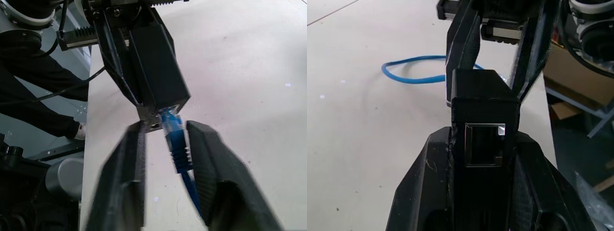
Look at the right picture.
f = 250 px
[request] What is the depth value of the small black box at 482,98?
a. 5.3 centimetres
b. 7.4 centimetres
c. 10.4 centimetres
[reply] b
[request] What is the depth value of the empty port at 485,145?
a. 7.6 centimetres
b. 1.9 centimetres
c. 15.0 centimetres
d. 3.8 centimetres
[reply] a
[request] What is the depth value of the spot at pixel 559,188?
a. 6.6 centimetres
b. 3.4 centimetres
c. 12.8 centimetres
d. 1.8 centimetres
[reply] a
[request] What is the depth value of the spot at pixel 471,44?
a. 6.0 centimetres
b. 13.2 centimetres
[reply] b
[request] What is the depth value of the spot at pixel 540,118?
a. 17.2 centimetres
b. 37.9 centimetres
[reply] b
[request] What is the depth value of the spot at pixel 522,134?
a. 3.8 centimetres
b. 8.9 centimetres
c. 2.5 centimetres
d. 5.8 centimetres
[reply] b
